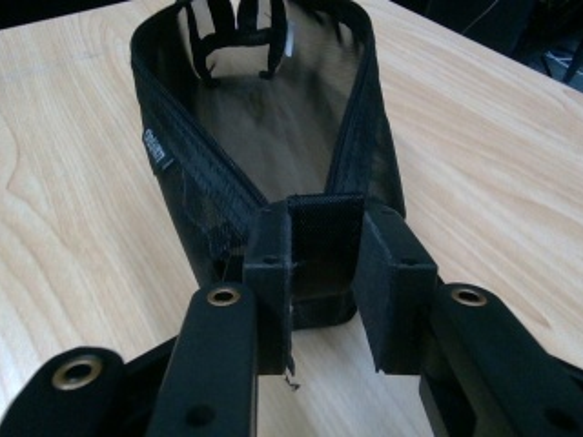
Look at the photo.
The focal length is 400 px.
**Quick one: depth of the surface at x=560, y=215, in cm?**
It's roughly 21.0 cm from the lens.

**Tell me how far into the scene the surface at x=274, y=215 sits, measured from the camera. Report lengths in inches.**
Somewhere near 3.6 in.

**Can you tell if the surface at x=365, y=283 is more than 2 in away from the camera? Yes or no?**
yes

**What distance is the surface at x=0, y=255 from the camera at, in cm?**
Approximately 17.9 cm.

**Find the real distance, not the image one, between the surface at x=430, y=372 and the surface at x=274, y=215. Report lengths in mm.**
approx 46 mm

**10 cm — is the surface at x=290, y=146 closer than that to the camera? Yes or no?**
no

